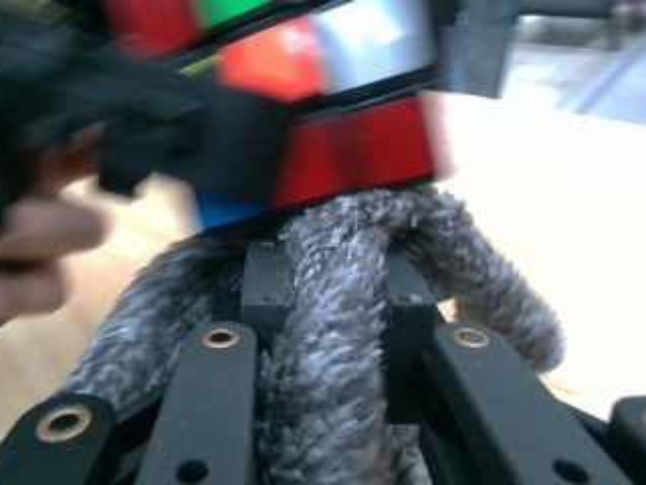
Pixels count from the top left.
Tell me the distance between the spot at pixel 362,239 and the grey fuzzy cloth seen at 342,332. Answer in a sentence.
Going straight from the spot at pixel 362,239 to the grey fuzzy cloth seen at 342,332 covers 2.1 cm.

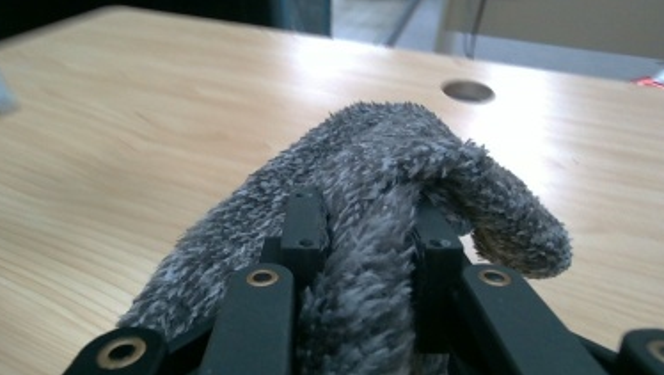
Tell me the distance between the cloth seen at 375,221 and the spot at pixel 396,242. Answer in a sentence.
Going straight from the cloth seen at 375,221 to the spot at pixel 396,242 covers 0.6 cm.

